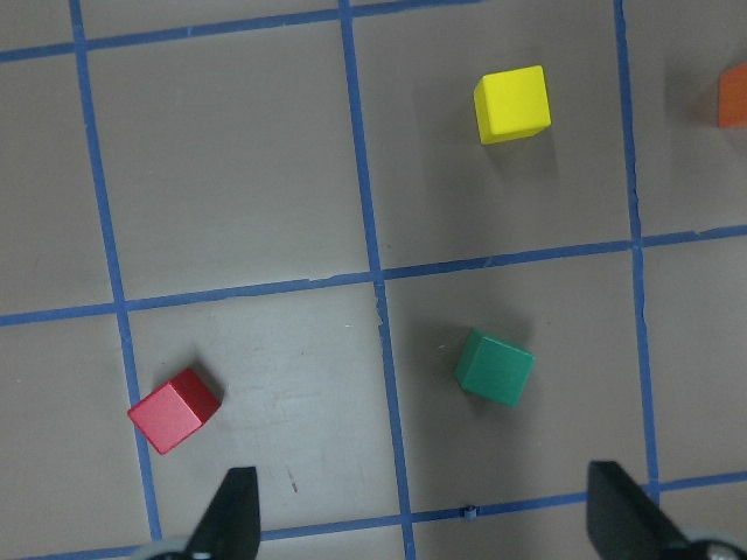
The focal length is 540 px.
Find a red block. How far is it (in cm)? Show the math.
Location: (177, 408)
Endpoints: (157, 388), (192, 432)
Span in pixels = √((192 − 157)² + (432 − 388)²) = 56 px
Physical span ≈ 4.7 cm
Distance from the camera = focal length × physical span ÷ span in pixels = 540 × 4.7 ÷ 56 = 45.3 cm
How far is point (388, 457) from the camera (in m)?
0.517
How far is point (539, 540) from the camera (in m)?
0.527
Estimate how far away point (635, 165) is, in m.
0.494
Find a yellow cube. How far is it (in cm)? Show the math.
Location: (511, 107)
Endpoints: (476, 111), (546, 98)
Span in pixels = √((546 − 476)² + (111 − 98)²) = 71 px
Physical span ≈ 5.8 cm
Distance from the camera = focal length × physical span ÷ span in pixels = 540 × 5.8 ÷ 71 = 44.1 cm
